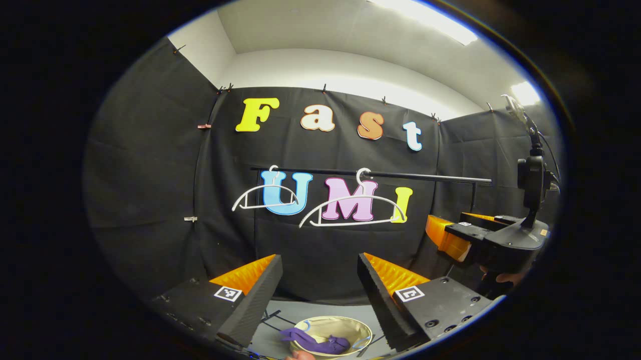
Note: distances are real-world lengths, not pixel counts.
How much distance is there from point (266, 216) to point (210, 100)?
1077mm

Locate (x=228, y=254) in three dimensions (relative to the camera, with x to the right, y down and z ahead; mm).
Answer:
(-681, 616, 935)

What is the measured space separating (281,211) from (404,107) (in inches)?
53.50

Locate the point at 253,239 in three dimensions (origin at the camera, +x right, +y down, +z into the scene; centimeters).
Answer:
(-45.3, 45.2, 95.8)

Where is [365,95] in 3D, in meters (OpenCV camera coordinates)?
(0.396, -0.850, 1.164)

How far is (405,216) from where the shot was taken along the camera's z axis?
1045 millimetres

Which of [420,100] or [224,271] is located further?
[420,100]

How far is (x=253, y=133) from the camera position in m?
0.956

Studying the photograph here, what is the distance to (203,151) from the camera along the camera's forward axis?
894 mm

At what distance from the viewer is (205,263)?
84.3 centimetres

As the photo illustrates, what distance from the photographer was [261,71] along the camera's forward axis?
113.6 centimetres

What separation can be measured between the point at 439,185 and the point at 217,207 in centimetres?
172.2

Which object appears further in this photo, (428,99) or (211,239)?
(428,99)

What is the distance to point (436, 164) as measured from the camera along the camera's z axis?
110.8 centimetres

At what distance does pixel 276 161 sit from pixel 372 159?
64.6cm

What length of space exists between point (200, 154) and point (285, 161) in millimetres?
642

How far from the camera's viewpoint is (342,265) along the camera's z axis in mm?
954

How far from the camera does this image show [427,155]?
110.6 cm

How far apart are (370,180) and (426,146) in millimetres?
658

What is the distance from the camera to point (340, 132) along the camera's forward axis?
1.032 metres
